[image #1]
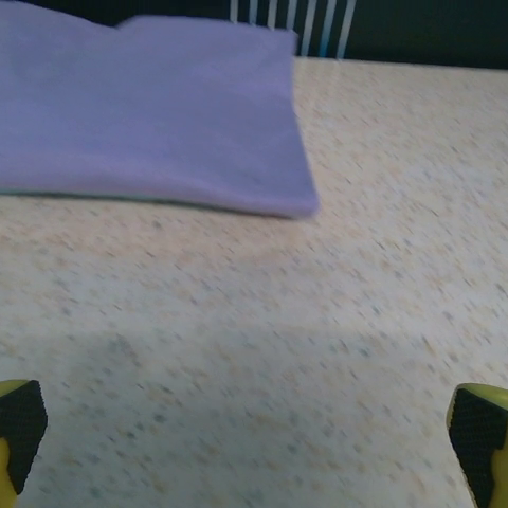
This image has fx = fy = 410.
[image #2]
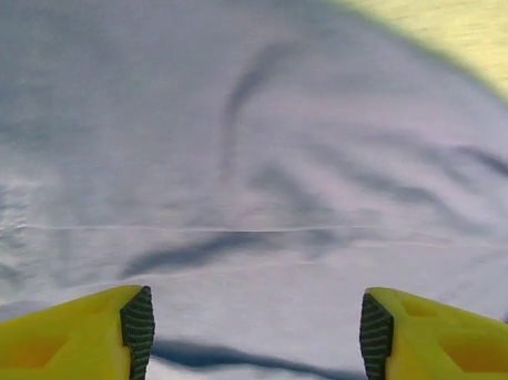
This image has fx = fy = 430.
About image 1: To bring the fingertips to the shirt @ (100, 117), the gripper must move 8.6 cm left, 3.4 cm up and 18.5 cm forward.
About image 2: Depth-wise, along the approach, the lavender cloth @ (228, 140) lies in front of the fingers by 9.3 cm.
